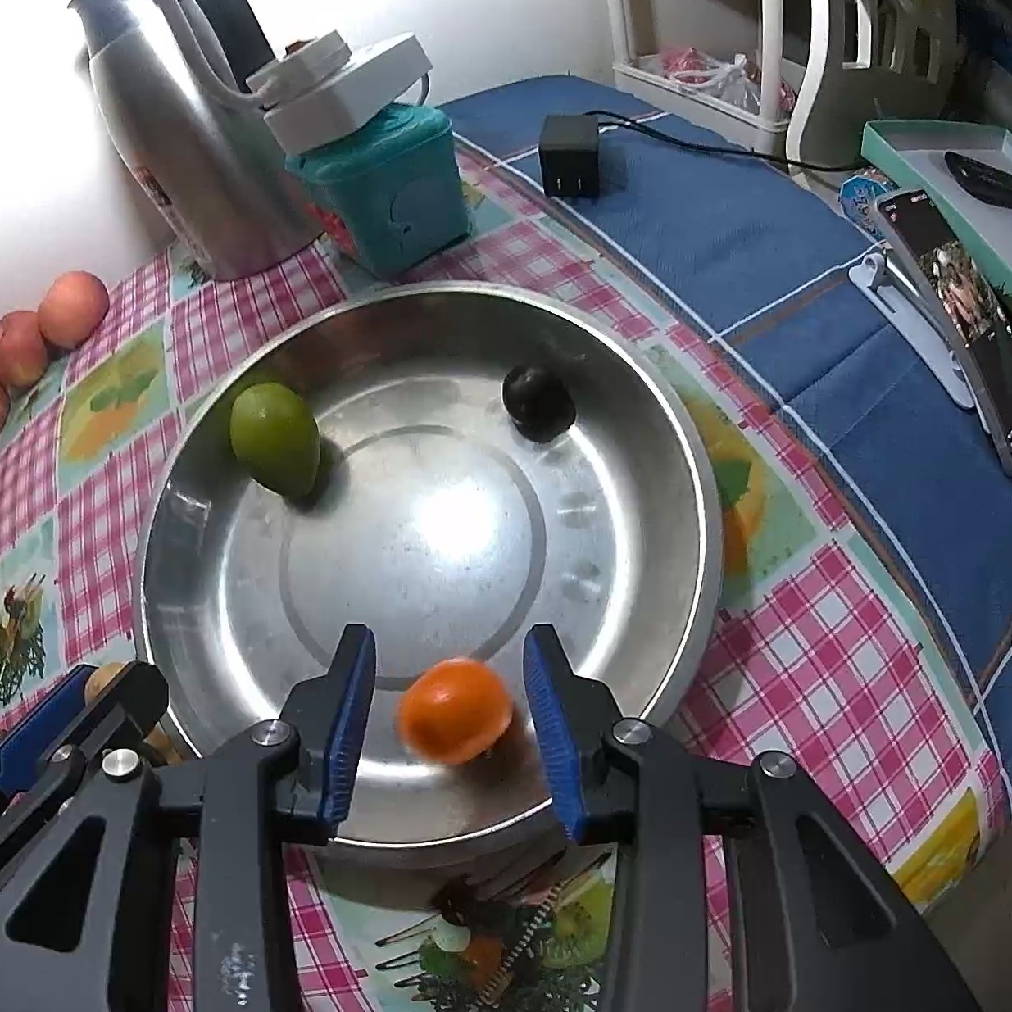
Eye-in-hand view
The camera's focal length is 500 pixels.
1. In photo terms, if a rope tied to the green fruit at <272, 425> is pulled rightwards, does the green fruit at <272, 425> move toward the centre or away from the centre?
Toward the centre.
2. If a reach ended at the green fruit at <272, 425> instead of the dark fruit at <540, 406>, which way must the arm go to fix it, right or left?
Right.
